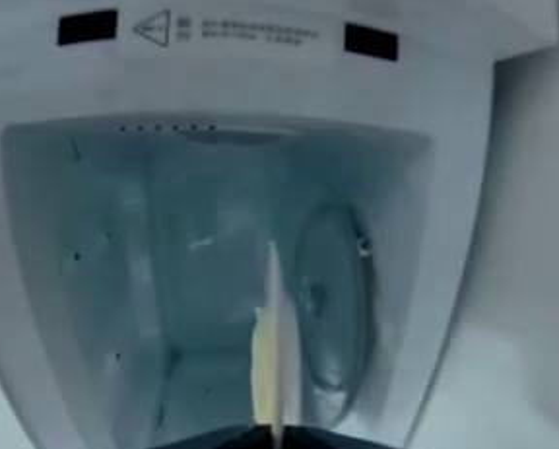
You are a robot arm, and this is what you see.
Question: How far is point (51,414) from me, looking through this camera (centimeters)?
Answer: About 10.3 cm

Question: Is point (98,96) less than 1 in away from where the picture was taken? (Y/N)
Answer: N

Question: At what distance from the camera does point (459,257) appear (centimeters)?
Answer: About 14.0 cm

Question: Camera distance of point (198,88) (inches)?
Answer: About 3.4 in

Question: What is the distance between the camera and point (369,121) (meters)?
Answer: About 0.102 m

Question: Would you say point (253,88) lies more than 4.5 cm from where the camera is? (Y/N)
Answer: Y

